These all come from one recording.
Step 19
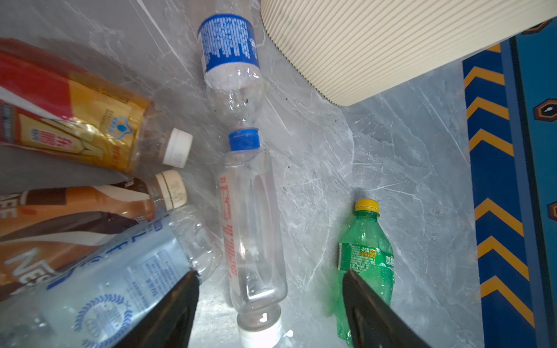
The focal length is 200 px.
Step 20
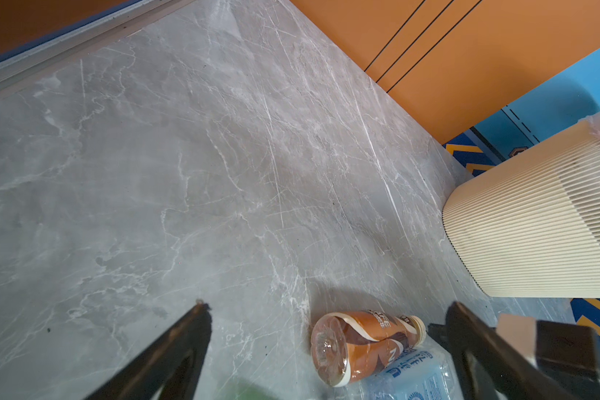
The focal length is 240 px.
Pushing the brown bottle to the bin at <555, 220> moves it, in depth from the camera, farther
